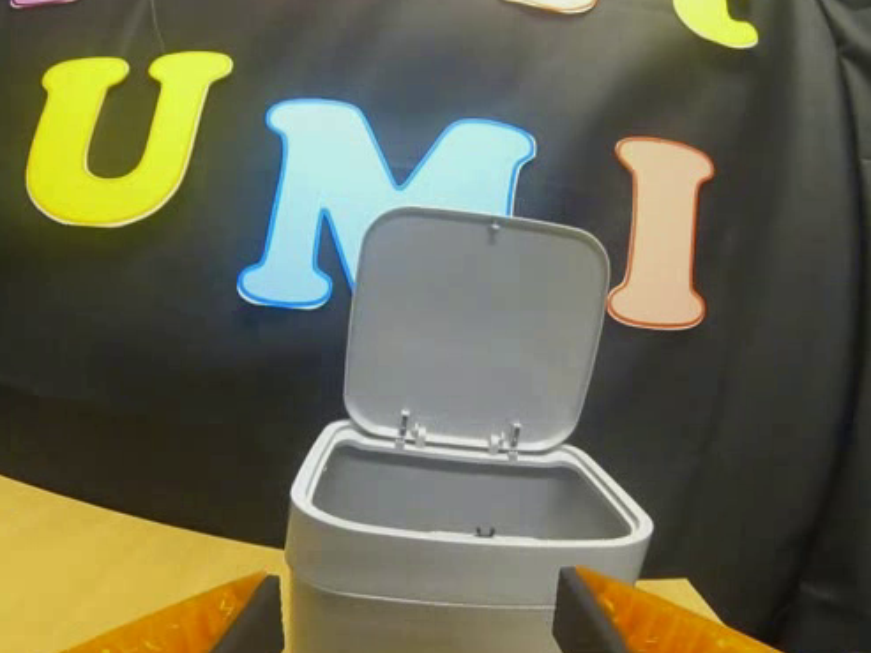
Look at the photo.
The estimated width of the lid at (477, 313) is 19.2 cm.
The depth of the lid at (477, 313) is 41.7 cm.
